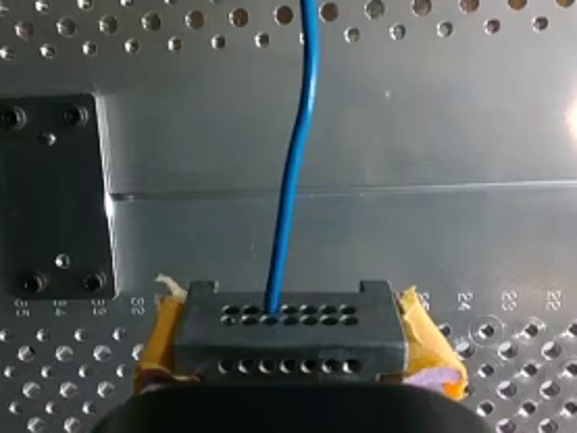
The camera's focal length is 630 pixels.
Q: How much distance separates the camera from the point at x=396, y=128, in mm? Answer in JSON.
A: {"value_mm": 286}
Q: Find the depth of the point at x=546, y=309. Use mm. Answer in JSON.
A: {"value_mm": 297}
Q: Estimate the true distance between the point at x=546, y=309 and the black screwed plate at x=55, y=196. Use mm. Answer in JSON.
A: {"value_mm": 240}
Q: Please tell me the depth of the point at x=173, y=192 as seen from the camera. Use mm. Answer in JSON.
A: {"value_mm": 300}
Q: How far is the black screwed plate at x=55, y=196 from me, looking through this camera, in mm? Answer in JSON.
A: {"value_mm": 301}
Q: So how far away from us is the point at x=242, y=94 in this picture, in mm? Answer in JSON.
A: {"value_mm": 289}
